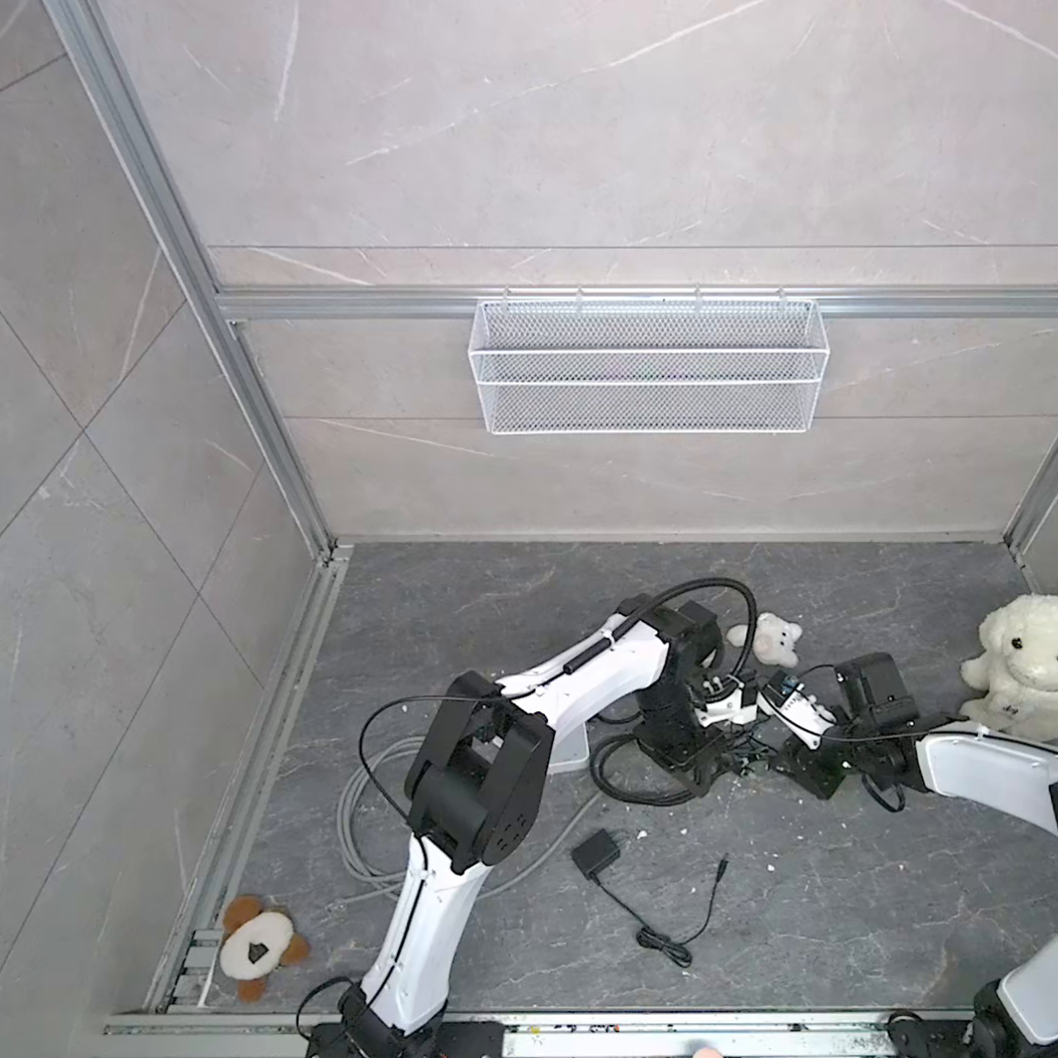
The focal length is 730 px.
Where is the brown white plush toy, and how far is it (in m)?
(258, 941), 0.799 m
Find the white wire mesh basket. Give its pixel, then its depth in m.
(646, 375), 0.963 m
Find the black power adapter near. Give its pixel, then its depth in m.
(596, 851), 0.875 m
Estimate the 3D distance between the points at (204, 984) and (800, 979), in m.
0.656
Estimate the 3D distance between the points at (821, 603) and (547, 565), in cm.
44.3
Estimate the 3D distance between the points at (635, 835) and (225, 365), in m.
0.823
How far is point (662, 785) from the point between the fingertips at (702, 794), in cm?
8.3
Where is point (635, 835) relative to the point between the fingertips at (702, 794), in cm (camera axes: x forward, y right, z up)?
2.7, -8.1, -5.8
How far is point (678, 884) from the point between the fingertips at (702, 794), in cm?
10.9
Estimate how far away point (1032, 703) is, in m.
0.933
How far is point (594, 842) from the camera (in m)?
0.882
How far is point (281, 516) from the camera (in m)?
1.157
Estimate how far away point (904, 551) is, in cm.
123.2
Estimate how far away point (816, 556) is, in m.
1.214
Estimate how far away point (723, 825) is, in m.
0.917
